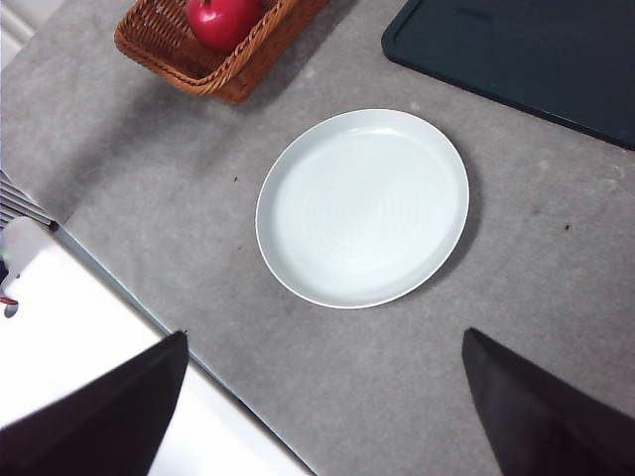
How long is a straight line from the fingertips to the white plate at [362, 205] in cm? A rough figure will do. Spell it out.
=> twenty-eight centimetres
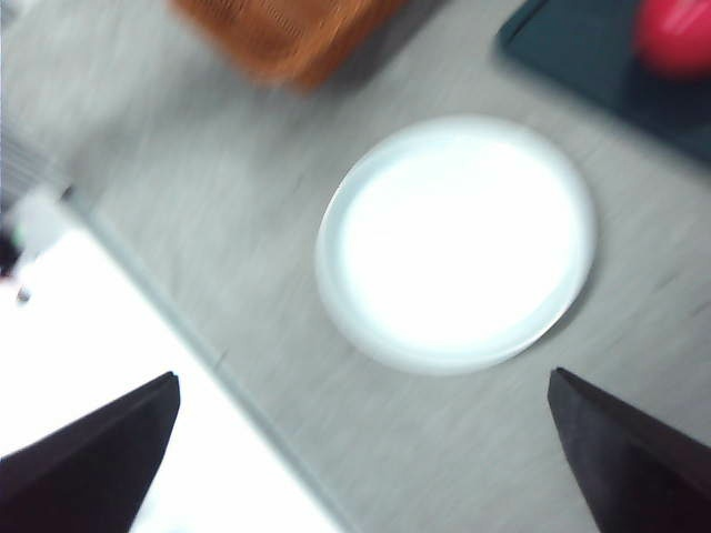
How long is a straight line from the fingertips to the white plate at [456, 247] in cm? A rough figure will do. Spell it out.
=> twenty-five centimetres
